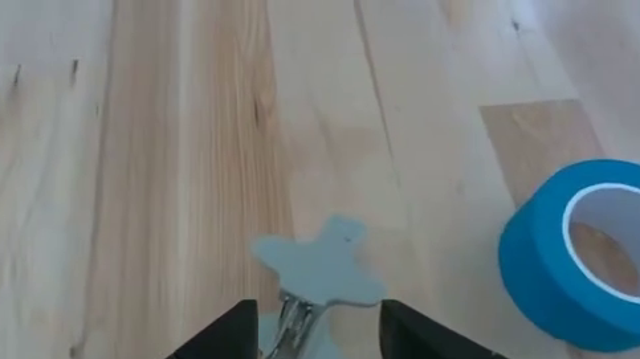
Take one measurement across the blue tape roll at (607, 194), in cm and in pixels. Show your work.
Physical span ≈ 6.5 cm
Opposite edges: (600, 159), (600, 350)
Span in pixels = 350 − 159 = 191 px
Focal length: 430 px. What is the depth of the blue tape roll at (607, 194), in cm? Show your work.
Distance = focal length × physical span ÷ span in pixels = 430 × 6.5 ÷ 191 = 14.6 cm
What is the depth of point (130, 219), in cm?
16.8
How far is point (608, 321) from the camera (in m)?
0.126
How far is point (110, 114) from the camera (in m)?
0.189
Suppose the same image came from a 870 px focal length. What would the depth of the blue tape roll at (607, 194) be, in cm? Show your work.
Distance = focal length × physical span ÷ span in pixels = 870 × 6.5 ÷ 191 = 29.6 cm
